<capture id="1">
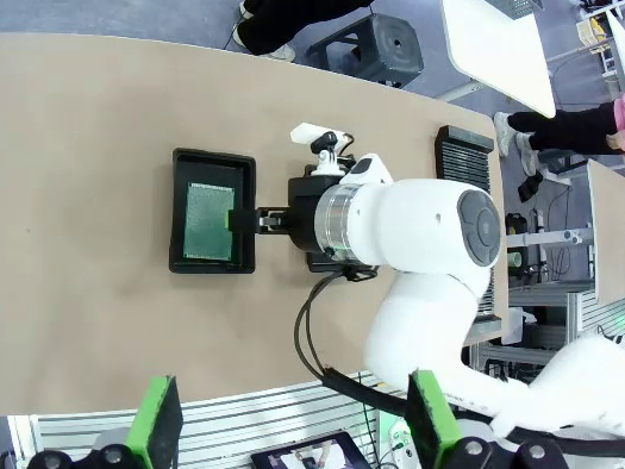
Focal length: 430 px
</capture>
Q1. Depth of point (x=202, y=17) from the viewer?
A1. 62.8 inches

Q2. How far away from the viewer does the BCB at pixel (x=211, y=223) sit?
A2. 26.5 inches

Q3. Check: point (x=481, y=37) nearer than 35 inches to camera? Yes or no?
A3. No

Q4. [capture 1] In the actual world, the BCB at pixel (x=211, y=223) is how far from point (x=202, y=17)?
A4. 51.6 inches

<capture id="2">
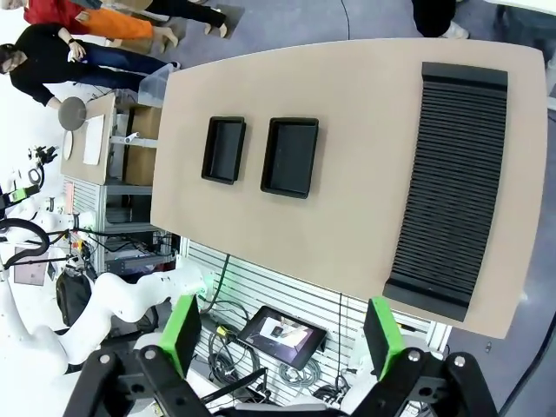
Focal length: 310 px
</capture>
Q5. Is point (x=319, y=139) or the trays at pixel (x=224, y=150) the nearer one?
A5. Point (x=319, y=139)

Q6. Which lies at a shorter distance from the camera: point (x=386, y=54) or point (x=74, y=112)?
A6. Point (x=386, y=54)

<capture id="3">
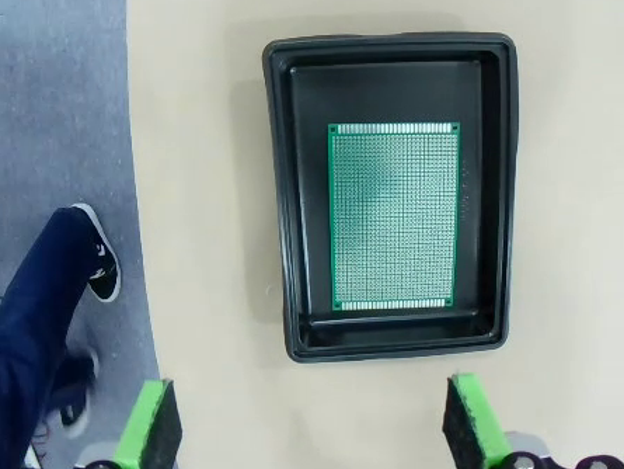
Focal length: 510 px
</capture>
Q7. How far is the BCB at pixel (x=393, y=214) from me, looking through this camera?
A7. 12.2 inches

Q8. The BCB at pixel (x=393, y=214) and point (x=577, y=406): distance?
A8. 8.9 inches

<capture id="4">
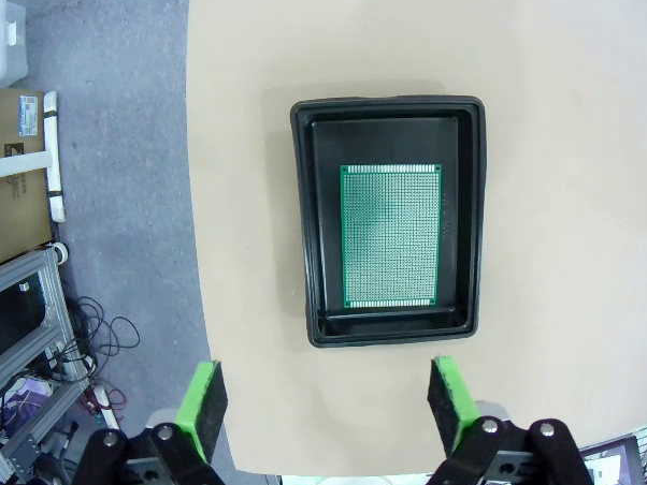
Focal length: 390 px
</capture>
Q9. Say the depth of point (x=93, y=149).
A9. 45.1 inches

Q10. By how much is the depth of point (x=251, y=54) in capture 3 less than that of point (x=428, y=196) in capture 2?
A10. 10.8 inches

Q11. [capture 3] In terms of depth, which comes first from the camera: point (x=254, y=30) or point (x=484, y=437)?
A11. Point (x=484, y=437)

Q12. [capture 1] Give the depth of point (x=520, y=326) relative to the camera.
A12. 84.3 inches

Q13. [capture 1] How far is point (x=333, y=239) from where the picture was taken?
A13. 17.2 inches

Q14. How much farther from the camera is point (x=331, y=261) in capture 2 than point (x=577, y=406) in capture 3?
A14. 14.1 inches

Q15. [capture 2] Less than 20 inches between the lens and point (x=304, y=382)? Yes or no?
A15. No

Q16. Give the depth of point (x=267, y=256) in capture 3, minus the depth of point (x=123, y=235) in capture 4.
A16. -36.0 inches

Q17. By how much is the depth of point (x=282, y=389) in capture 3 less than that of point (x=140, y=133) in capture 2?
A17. 69.2 inches

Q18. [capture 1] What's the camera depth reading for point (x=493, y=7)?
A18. 48.0 inches

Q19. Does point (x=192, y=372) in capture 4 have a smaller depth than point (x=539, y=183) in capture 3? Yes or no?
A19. No

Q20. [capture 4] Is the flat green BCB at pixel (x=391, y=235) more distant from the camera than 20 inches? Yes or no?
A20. No

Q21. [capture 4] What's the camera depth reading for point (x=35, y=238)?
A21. 44.4 inches

